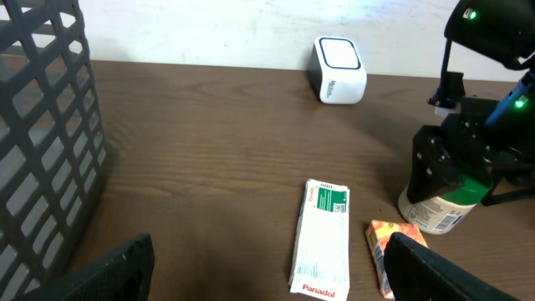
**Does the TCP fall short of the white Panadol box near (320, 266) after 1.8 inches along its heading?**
Yes.

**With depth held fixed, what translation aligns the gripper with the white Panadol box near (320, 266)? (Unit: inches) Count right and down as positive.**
(+1.9, +5.4)

